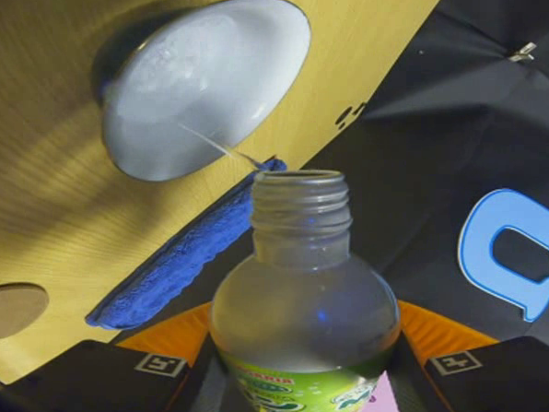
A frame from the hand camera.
Depth check: which is nearer the camera, the surface at [342, 229] or the surface at [484, 113]?
The surface at [342, 229]
Can you see whether the surface at [332, 209] or the surface at [110, 208] is farther from the camera?
The surface at [110, 208]
depth from camera for the surface at [264, 290]
3.4 inches
From this vantage point, how far off is the surface at [227, 317]?
3.5 inches
Give the depth of the surface at [256, 344] relative to the camera.
3.2 inches
